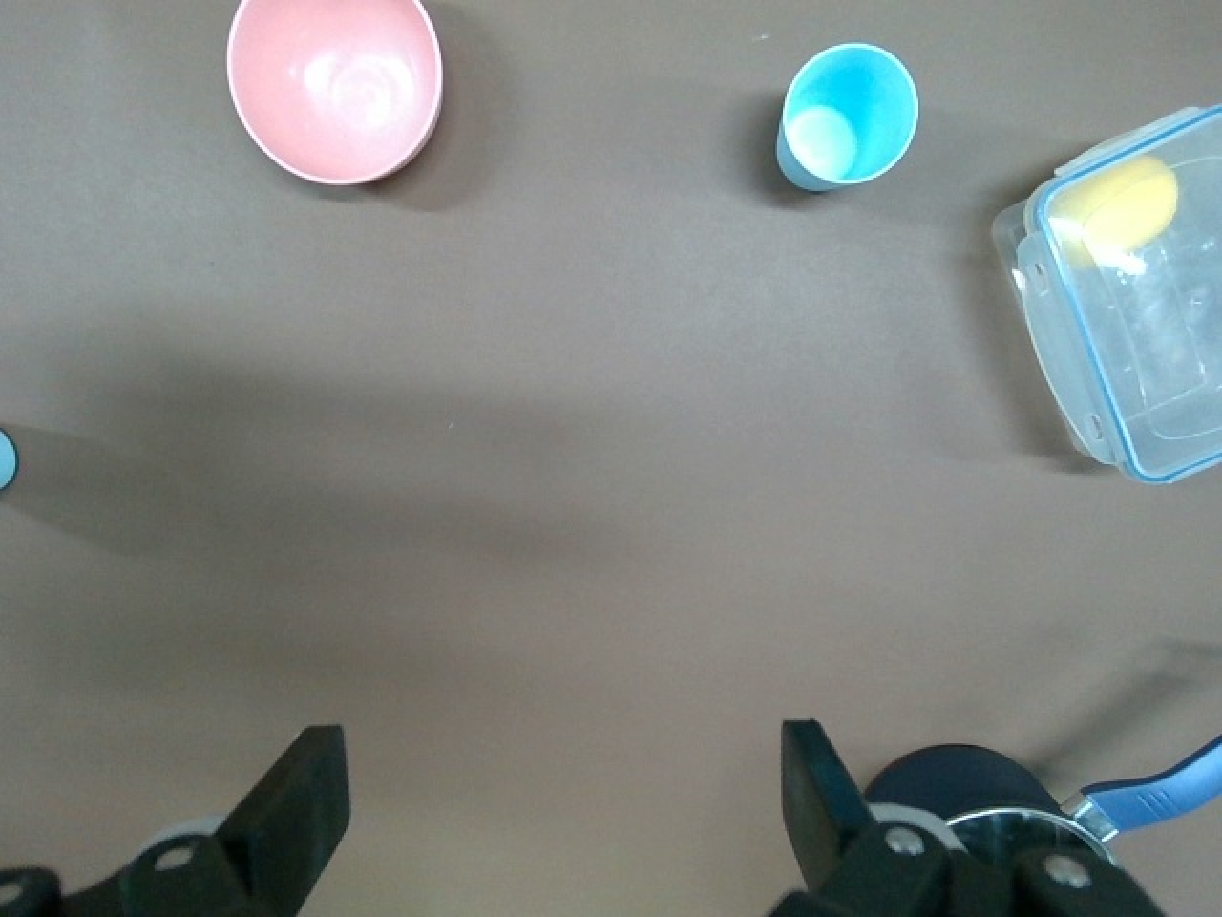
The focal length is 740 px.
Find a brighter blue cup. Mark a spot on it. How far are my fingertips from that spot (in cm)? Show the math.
Where the fingertips would meet: at (567, 730), depth ≈ 16.4 cm
Brighter blue cup: at (850, 109), depth ≈ 47.4 cm
Forward = object depth − fingertip depth = 47.4 − 16.4 = 31.0 cm
Right of the fingertips ≈ 16.3 cm
Down from the fingertips ≈ -28.7 cm
Straight-line distance = √(forward² + right² + down²) = √(31.0² + 16.3² + (-28.7)²) = 45.3 cm
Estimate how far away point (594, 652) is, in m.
0.566
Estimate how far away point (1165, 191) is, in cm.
44.9
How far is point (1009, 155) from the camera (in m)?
0.489
